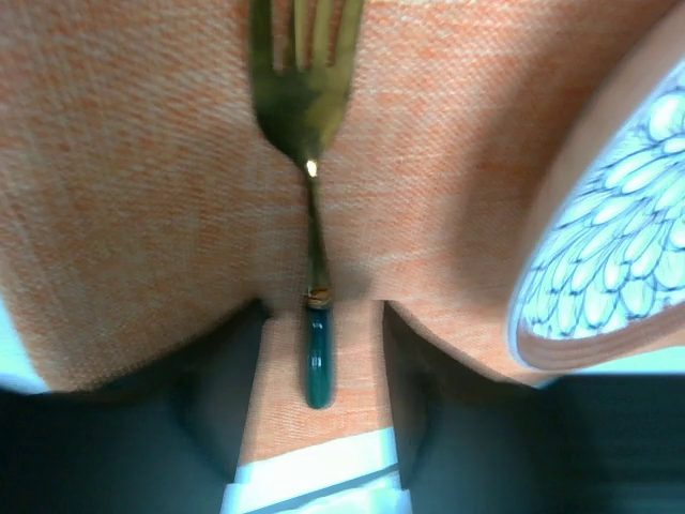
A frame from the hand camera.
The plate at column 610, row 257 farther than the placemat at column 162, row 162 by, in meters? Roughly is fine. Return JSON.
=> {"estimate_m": 0.10}
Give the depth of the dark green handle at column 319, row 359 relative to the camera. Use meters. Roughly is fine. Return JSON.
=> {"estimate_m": 0.16}
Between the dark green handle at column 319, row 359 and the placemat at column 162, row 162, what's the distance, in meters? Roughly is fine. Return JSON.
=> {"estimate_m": 0.10}
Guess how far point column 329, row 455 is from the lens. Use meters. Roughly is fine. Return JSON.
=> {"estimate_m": 0.29}
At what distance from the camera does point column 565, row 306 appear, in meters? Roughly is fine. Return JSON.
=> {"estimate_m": 0.19}
